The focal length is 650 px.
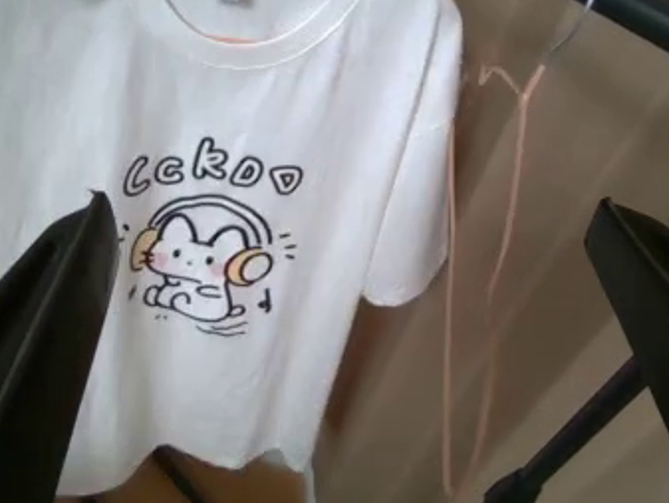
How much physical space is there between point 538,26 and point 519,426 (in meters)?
0.541

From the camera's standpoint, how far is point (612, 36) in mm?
626

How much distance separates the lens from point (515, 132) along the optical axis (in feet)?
2.405

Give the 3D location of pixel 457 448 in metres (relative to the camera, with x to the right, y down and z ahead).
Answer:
(0.198, 0.319, 1.030)

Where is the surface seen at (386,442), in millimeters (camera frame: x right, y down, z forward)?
(92, 344, 1144)

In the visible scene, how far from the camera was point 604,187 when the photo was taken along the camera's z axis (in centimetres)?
69.6

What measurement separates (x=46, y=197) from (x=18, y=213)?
0.030 metres

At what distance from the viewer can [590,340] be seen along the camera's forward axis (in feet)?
2.549

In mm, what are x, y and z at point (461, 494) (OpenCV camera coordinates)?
(208, 398, 1042)

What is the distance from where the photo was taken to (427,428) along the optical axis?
42.65 inches

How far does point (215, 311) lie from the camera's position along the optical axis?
2.591ft

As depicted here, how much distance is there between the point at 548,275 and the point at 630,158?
0.183m

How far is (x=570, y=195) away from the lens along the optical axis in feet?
2.385

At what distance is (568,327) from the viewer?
0.796 metres

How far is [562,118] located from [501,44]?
105 millimetres

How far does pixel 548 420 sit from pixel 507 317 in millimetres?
150

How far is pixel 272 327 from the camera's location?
32.58 inches

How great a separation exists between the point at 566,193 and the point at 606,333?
0.555 feet
